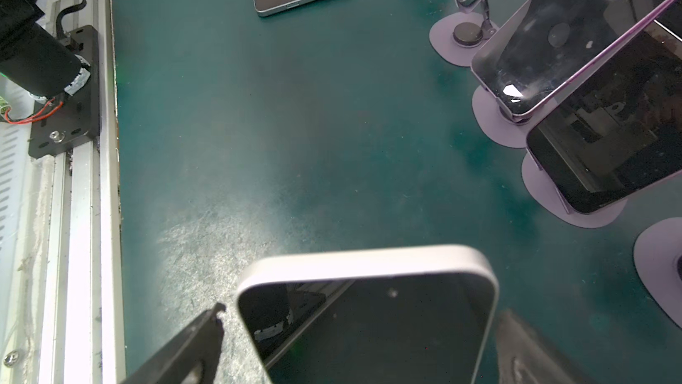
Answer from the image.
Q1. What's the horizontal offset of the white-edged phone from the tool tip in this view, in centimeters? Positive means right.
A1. +0.6

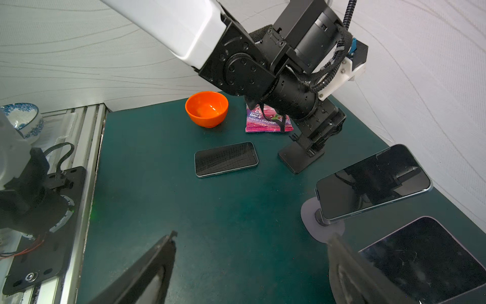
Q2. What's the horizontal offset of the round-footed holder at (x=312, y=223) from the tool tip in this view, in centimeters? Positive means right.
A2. +12.4

